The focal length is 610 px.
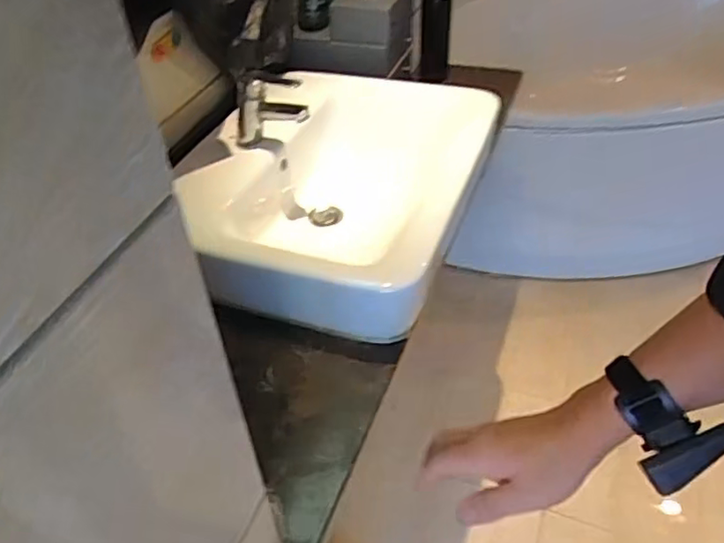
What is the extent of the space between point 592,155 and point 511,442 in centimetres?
121.8

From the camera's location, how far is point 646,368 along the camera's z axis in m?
0.483

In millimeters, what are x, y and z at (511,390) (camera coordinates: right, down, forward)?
(386, 316, 1660)

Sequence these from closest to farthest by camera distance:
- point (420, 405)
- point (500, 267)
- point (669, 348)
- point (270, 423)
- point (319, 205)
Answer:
point (669, 348)
point (270, 423)
point (319, 205)
point (420, 405)
point (500, 267)

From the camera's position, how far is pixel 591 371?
1.706 metres

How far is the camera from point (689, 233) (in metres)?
1.785

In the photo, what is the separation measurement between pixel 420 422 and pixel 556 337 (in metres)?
0.503

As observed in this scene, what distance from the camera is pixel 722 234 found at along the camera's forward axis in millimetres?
1797

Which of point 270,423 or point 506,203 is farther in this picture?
point 506,203

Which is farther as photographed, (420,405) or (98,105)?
(420,405)

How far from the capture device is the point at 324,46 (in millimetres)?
1156

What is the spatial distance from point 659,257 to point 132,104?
1828mm

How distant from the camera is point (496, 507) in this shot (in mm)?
511

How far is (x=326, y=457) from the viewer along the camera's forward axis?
2.194 ft

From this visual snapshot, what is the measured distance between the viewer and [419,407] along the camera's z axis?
1537 millimetres

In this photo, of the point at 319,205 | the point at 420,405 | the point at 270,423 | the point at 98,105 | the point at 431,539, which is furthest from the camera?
the point at 420,405

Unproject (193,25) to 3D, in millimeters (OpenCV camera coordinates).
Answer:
(-262, -381, 910)

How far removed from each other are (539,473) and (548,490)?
0.014 meters

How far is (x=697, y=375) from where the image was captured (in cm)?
47.2

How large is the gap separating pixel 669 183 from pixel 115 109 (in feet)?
5.561

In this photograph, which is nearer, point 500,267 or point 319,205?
point 319,205

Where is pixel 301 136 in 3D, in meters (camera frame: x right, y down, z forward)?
(-0.106, -0.229, 1.018)

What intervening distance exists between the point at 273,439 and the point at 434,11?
88.9cm
